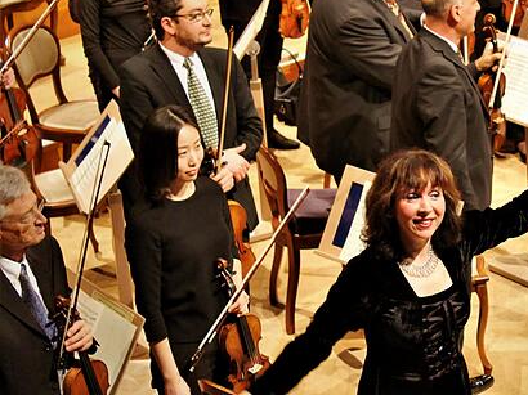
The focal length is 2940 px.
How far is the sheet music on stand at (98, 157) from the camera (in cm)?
908.6
